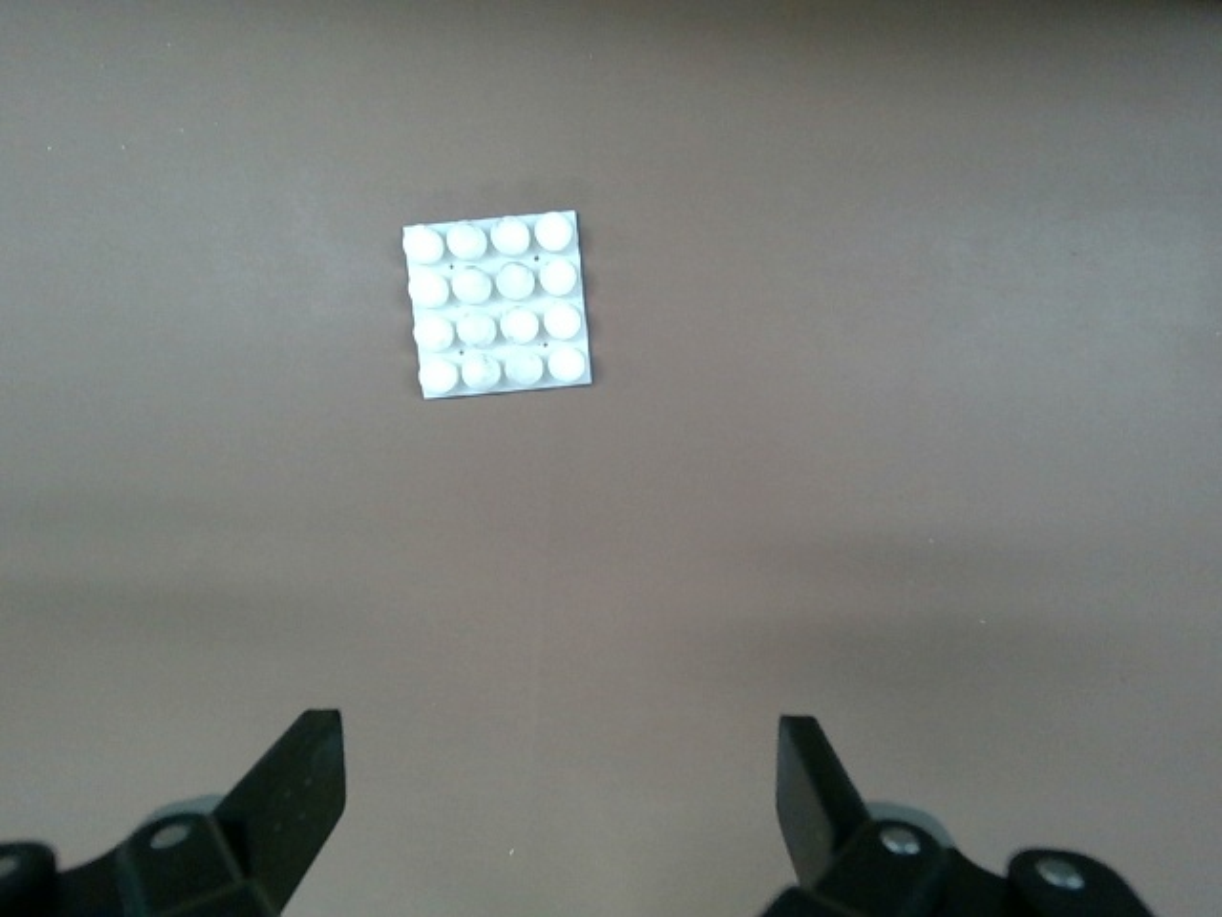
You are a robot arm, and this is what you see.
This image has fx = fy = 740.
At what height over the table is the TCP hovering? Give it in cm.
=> 40.7 cm.
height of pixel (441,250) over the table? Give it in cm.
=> 1.6 cm.
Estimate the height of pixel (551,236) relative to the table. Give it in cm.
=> 1.8 cm.
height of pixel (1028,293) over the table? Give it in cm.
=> 0.0 cm.
